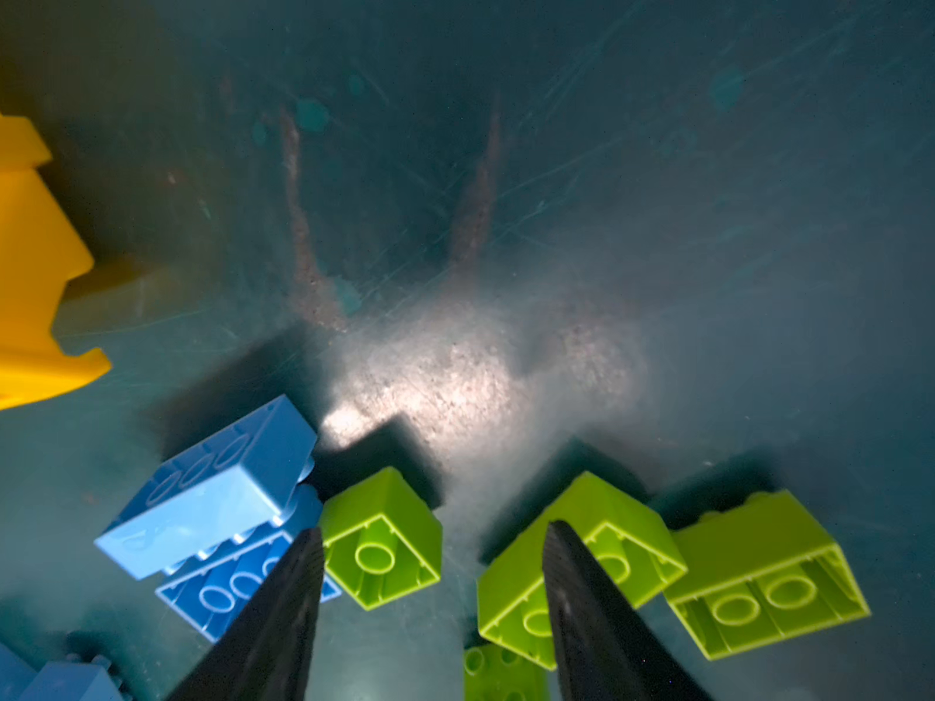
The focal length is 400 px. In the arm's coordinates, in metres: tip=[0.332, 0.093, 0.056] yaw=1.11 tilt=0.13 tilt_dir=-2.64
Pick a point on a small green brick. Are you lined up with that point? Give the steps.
Small green brick: pixel (380, 541)
Where the gripper would land: (427, 431)
Error right in the picture ≈ -0.013 m
Error up in the picture ≈ -0.023 m
Picture right, in the arm's axes = (cos(yaw), sin(yaw)) = (cos(1.11), sin(1.11)) = (0.445, 0.896)
Picture up, in the arm's axes = (-sin(yaw), cos(yaw)) = (-0.896, 0.445)
Move = error right × picture right + error up × picture up = -0.013 × (0.445, 0.896) + (-0.023) × (-0.896, 0.445) = (0.015, -0.022) m
Goal = tip + move = (0.332, 0.093) + (0.015, -0.022) = (0.347, 0.071) m
Length of the move = √(0.015² + (-0.022)²) = 0.027 m
Lined up (within 0.02 m)? 0.027 ≥ 0.02, so no
